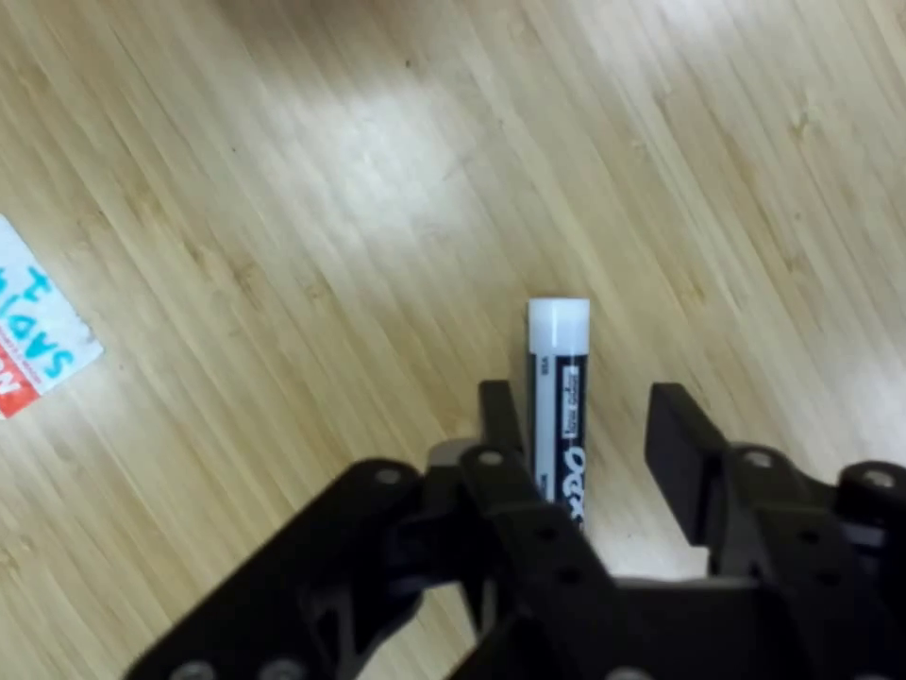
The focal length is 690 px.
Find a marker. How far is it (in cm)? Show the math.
Position in the image: (560, 314)
Opposite edges: (532, 412), (584, 412)
Size in the image = 584 - 532 = 52 px
Actual size ≈ 1.5 cm
Distance from the camera = focal length * actual size / size in the image = 690 * 1.5 / 52 = 19.9 cm
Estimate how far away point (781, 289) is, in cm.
22.6
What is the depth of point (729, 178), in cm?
22.1
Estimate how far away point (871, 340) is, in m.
0.229
